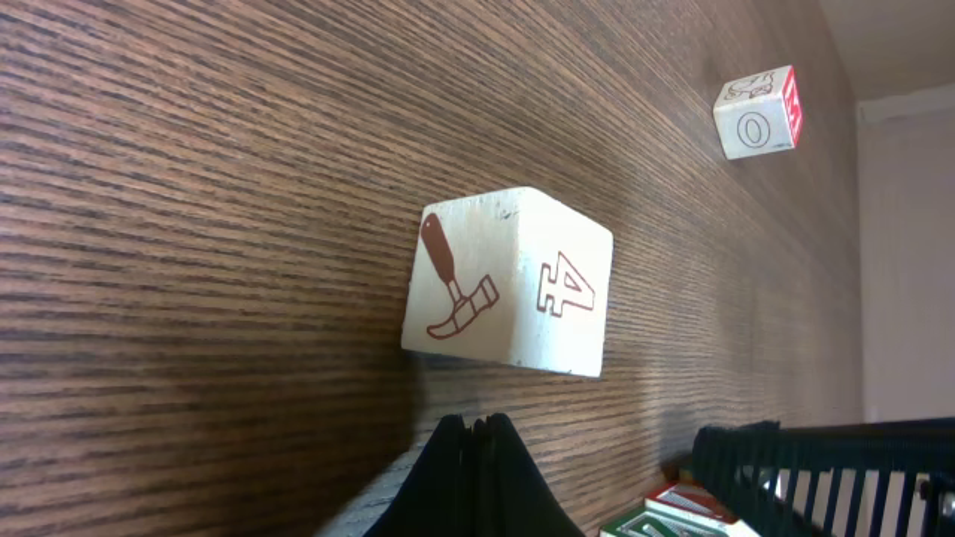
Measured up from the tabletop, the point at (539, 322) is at 3.0 cm.
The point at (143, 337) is 0.0 cm above the tabletop.
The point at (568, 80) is 0.0 cm above the tabletop.
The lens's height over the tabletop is 8.1 cm.
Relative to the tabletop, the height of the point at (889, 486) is 6.8 cm.
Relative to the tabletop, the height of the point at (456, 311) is 1.7 cm.
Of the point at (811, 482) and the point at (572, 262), the point at (811, 482) is higher.
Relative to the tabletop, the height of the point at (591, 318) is 3.0 cm.
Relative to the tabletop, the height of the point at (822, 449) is 5.4 cm.
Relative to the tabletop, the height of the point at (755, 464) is 3.6 cm.
